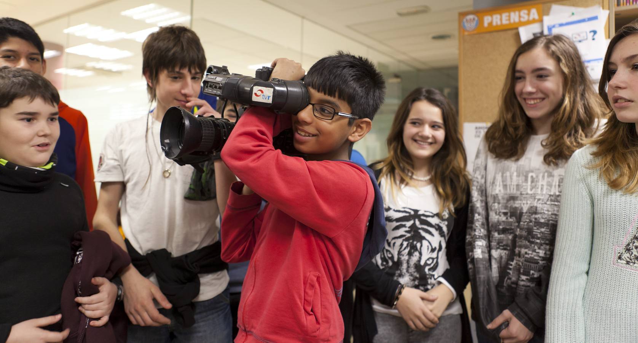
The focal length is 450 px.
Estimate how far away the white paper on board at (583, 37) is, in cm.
197.7
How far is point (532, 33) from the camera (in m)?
2.100
